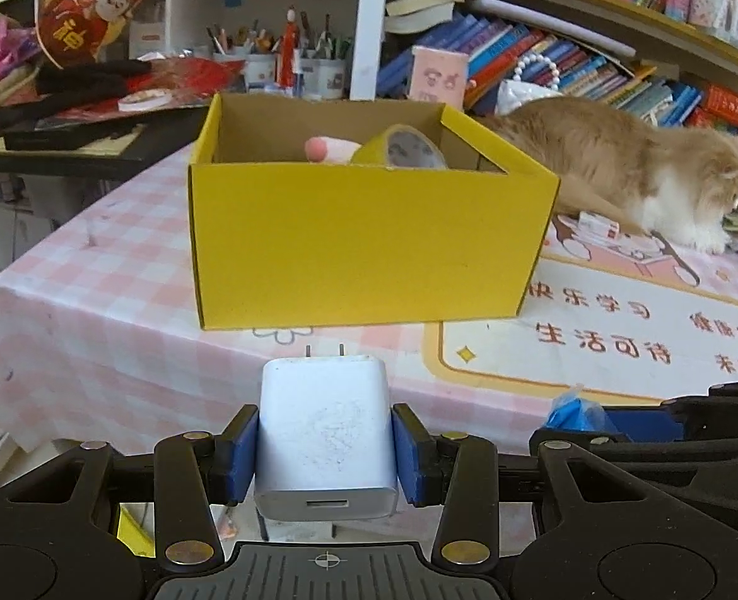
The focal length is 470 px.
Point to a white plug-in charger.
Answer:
(323, 437)

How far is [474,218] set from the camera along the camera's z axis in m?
0.295

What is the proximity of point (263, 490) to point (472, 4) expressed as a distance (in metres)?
0.848

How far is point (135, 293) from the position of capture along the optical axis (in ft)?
1.064

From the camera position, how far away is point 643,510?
6.5 cm

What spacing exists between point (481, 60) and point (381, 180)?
0.639m

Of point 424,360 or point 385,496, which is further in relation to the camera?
point 424,360

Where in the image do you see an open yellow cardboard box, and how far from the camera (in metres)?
(365, 238), 0.286 metres

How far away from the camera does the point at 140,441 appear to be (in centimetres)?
37.0

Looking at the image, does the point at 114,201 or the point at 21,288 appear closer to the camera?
the point at 21,288

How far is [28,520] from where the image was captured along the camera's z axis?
5.5cm

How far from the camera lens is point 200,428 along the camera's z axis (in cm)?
33.7

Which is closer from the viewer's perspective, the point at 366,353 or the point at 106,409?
the point at 366,353

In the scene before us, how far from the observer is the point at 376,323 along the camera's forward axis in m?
0.330

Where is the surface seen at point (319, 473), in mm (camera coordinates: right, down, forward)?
(-13, 48, 124)

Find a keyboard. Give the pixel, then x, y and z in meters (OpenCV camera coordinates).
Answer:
[5, 143], at (-0.551, -0.243, 0.532)

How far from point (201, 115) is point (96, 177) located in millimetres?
185

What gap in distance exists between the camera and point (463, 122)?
418 mm

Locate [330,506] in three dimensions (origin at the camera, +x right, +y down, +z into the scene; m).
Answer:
(-0.010, 0.060, 0.126)

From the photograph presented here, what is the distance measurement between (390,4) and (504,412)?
0.721 meters
